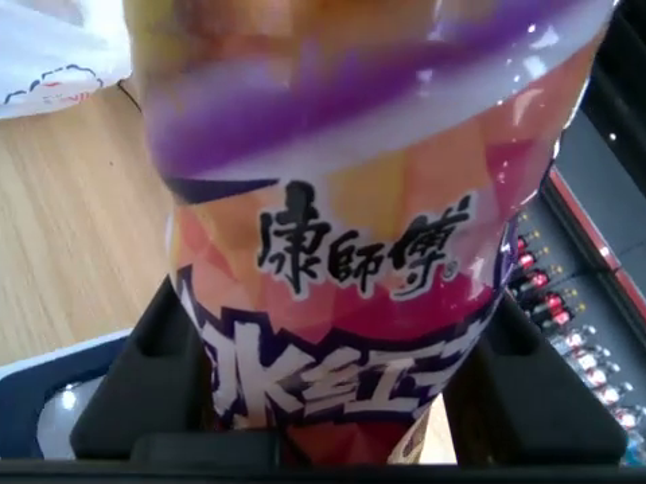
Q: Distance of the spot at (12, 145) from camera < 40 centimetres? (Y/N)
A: Y
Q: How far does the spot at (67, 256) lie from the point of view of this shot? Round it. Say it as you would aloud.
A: twenty-five centimetres
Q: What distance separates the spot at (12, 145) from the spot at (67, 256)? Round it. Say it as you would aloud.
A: eight centimetres
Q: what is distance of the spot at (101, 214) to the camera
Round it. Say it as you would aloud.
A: thirty centimetres
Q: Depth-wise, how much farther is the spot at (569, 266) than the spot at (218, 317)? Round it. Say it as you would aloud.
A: one hundred fifty-nine centimetres
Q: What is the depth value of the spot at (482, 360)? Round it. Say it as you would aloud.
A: eight centimetres
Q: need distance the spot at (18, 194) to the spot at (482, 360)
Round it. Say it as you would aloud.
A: twenty-six centimetres
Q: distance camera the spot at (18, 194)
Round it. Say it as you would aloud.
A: twenty-four centimetres
